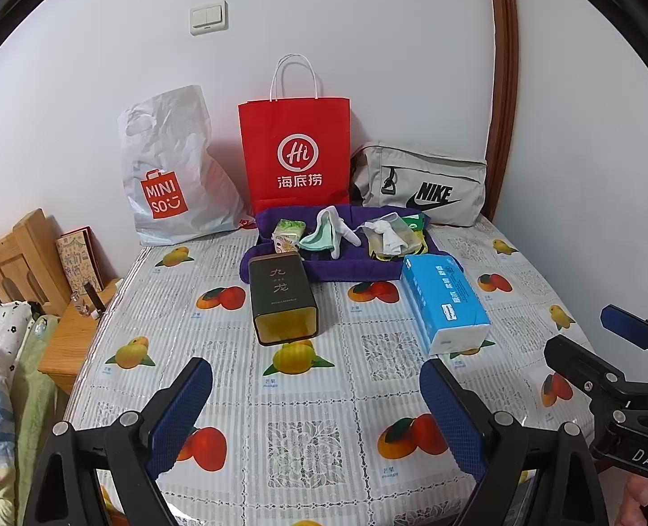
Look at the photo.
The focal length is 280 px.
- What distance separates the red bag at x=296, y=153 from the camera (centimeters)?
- 55.0 centimeters
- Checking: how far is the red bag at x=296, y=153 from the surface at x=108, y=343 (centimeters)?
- 50.6 centimeters
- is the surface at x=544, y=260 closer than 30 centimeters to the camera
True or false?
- false
